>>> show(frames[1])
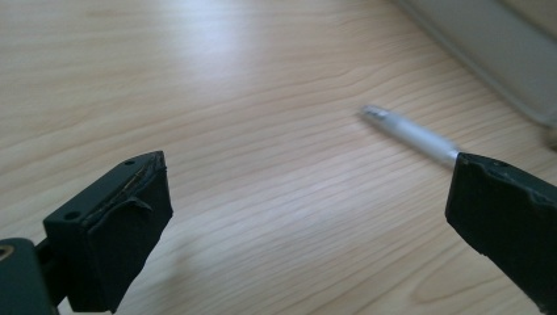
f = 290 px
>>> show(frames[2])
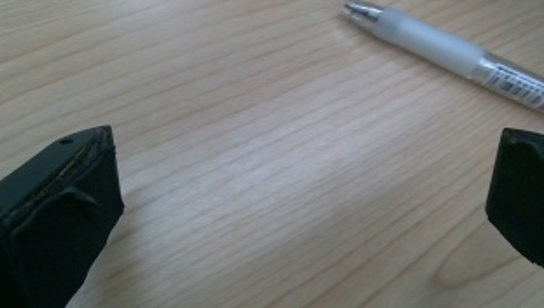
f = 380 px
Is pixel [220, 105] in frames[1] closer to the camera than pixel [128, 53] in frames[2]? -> no
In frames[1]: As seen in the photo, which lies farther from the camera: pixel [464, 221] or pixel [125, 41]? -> pixel [125, 41]
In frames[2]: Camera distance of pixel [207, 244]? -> 104 millimetres
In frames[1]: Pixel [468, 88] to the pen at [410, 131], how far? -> 84 millimetres
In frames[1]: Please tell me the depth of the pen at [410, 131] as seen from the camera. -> 157 millimetres
